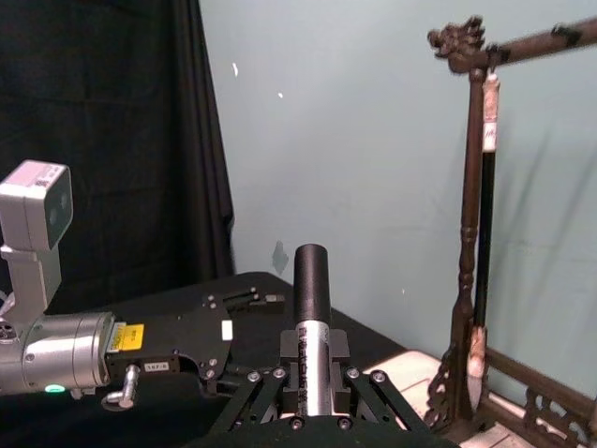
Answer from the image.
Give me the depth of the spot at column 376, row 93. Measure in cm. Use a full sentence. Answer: Looking through the camera, the spot at column 376, row 93 is about 50.1cm away.
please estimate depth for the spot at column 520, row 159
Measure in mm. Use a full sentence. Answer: The estimated depth of the spot at column 520, row 159 from the camera is 358mm.
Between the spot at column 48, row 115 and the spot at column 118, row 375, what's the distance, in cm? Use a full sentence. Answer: The actual distance between the spot at column 48, row 115 and the spot at column 118, row 375 is close to 66.0cm.
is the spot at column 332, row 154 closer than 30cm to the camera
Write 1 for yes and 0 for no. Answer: 0
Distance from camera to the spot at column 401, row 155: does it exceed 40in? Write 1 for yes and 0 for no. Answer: 0
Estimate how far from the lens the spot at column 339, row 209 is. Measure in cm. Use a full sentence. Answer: The spot at column 339, row 209 has a depth from the camera of 60.8cm.
